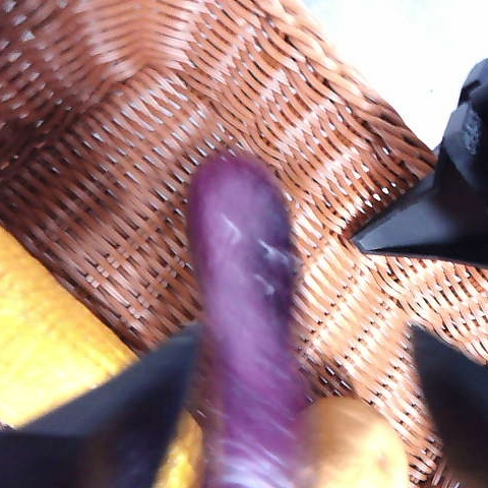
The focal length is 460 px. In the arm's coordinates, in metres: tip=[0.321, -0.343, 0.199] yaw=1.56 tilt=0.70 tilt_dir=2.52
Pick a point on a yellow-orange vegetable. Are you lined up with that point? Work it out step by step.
Yellow-orange vegetable: pixel (32, 336)
Going straight down, the gripper lands at: (301, 337)
Gap right in the picture ≈ -0.073 m
Gap up in the picture ≈ 0.001 m
Picture right, in the arm's axes = (cos(yaw), sin(yaw)) = (cos(1.56), sin(1.56)) = (0.011, 1.000)
Picture up, in the arm's axes = (-sin(yaw), cos(yaw)) = (-1.000, 0.011)
Move = gap right * picture right + gap up * picture up = -0.073 * (0.011, 1.000) + 0.001 * (-1.000, 0.011) = (-0.002, -0.073) m
Target = tip + move = (0.321, -0.343) + (-0.002, -0.073) = (0.319, -0.416) m
Distance to move = sqrt((-0.002)^2 + (-0.073)^2) = 0.073 m
Lined up (within 0.02 m)? 0.073 >= 0.02, so no
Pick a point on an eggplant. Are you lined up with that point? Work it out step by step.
Eggplant: pixel (242, 304)
Going straight down, the gripper lands at: (301, 337)
Gap right in the picture ≈ -0.018 m
Gap up in the picture ≈ 0.009 m
Picture right, in the arm's axes = (cos(yaw), sin(yaw)) = (cos(1.56), sin(1.56)) = (0.011, 1.000)
Picture up, in the arm's axes = (-sin(yaw), cos(yaw)) = (-1.000, 0.011)
Move = gap right * picture right + gap up * picture up = -0.018 * (0.011, 1.000) + 0.009 * (-1.000, 0.011) = (-0.009, -0.018) m
Target = tip + move = (0.321, -0.343) + (-0.009, -0.018) = (0.312, -0.361) m
Distance to move = sqrt((-0.009)^2 + (-0.018)^2) = 0.02012 m
Lined up (within 0.02 m)? 0.02012 >= 0.02, so no
